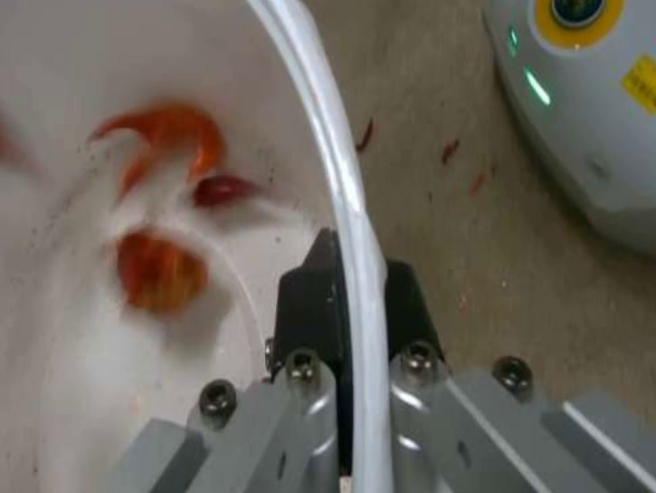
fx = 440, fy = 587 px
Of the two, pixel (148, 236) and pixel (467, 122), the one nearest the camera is pixel (148, 236).
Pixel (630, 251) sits 26.2 in from the camera.
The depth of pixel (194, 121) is 7.3 in.
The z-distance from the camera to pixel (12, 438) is 7.7 in.
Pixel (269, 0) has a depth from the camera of 4.8 in.
